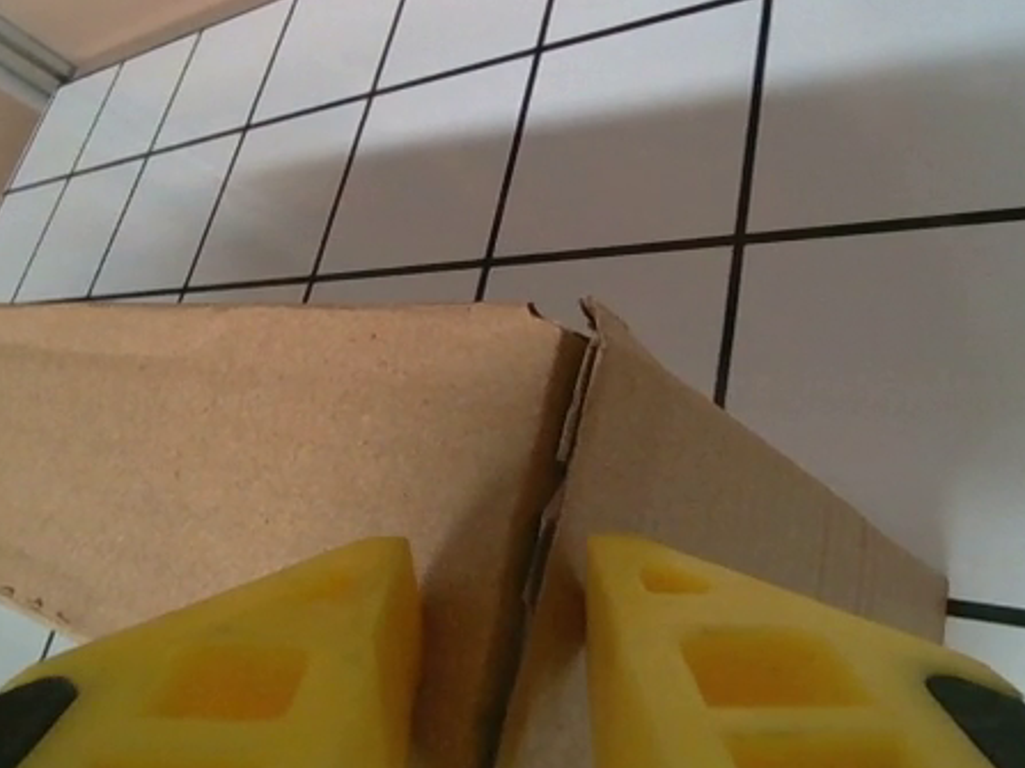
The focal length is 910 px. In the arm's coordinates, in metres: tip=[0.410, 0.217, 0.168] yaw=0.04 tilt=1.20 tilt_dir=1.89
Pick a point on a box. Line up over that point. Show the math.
Box: pixel (106, 461)
Going straight down, the gripper lands at: (496, 586)
Gap right in the picture ≈ -0.074 m
Gap up in the picture ≈ 0.032 m
Picture right, in the arm's axes = (cos(yaw), sin(yaw)) = (cos(0.04), sin(0.04)) = (0.999, 0.040)
Picture up, in the arm's axes = (-sin(yaw), cos(yaw)) = (-0.040, 0.999)
Move = gap right × picture right + gap up × picture up = -0.074 × (0.999, 0.040) + 0.032 × (-0.040, 0.999) = (-0.075, 0.029) m
Target = tip + move = (0.410, 0.217) + (-0.075, 0.029) = (0.335, 0.246) m
Distance to move = √((-0.075)² + 0.029²) = 0.080 m
Lined up before moving (within 0.02 m)? 0.080 ≥ 0.02, so no
